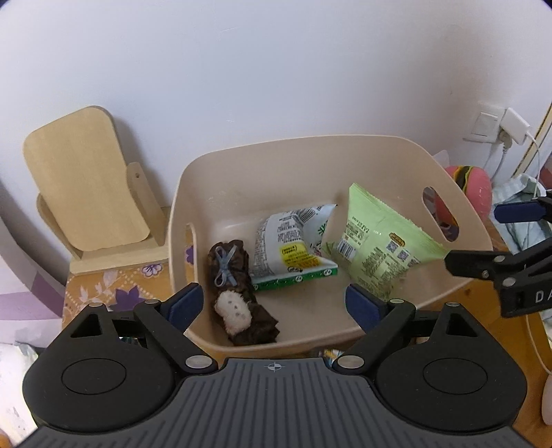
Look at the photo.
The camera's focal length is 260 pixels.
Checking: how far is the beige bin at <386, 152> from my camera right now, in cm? 30.1
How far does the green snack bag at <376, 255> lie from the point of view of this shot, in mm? 238
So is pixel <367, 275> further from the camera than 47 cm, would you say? No.
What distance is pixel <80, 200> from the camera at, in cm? 25.0
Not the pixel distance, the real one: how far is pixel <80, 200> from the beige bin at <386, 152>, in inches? 15.6
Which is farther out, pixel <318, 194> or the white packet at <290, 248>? pixel <318, 194>
